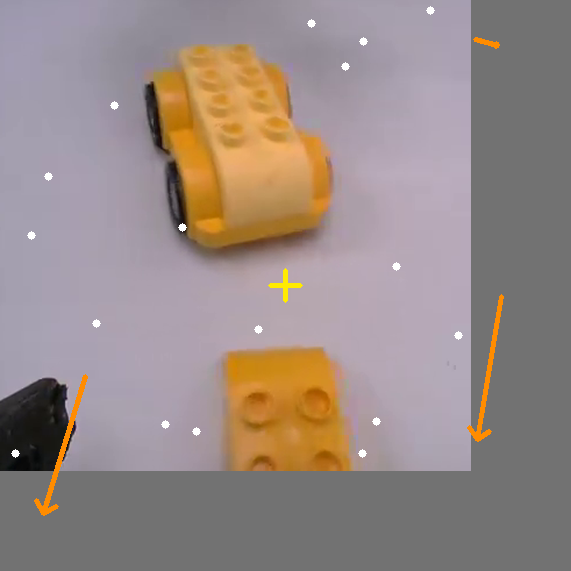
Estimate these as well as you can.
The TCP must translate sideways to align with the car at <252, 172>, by 1.2 cm left.
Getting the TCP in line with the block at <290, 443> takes 0.1 cm right and 3.1 cm down.
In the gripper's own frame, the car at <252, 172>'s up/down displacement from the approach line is 2.2 cm up.
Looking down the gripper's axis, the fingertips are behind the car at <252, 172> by 8.4 cm.
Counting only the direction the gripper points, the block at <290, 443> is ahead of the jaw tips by 1.5 cm.
